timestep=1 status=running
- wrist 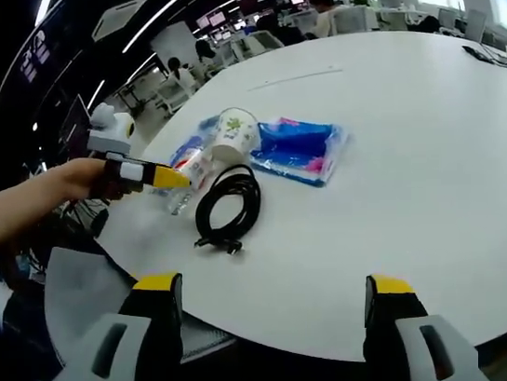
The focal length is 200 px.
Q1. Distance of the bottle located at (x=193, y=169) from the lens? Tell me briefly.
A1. About 315 mm from the camera.

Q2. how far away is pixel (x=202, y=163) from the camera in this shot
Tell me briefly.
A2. 327 mm or so.

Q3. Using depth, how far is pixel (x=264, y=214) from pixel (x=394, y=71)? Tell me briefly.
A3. 452 mm or so.

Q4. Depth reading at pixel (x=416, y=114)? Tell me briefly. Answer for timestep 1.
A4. I'd say 214 mm.

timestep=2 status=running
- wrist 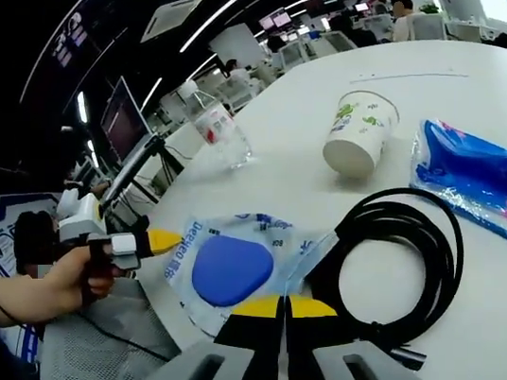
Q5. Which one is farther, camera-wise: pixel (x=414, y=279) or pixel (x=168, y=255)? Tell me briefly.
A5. The farther one is pixel (x=168, y=255).

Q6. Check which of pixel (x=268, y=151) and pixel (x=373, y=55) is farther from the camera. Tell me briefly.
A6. Pixel (x=373, y=55) is the farther one.

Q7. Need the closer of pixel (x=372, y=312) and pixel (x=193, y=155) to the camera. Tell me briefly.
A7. The nearer one is pixel (x=372, y=312).

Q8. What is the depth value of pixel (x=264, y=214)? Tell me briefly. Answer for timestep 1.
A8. Estimated at 240 mm.

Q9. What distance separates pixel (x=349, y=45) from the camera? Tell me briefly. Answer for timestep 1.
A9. The camera is 539 mm from pixel (x=349, y=45).

